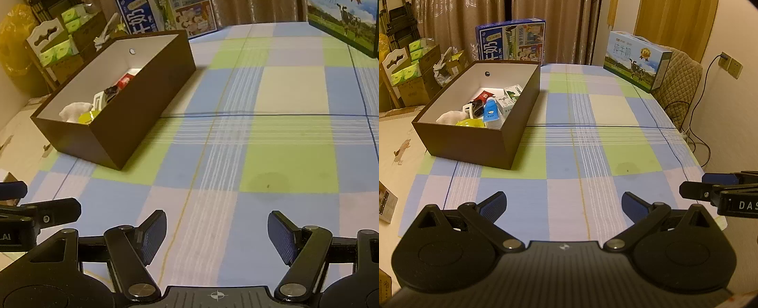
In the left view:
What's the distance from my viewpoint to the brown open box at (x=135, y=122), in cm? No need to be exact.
48 cm
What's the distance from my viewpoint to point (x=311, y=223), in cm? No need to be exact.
30 cm
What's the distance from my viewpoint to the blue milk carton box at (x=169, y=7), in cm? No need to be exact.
68 cm
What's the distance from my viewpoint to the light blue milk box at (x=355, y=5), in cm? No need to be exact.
44 cm
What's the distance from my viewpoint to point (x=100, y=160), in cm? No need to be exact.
47 cm
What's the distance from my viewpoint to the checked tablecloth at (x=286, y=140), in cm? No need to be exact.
40 cm
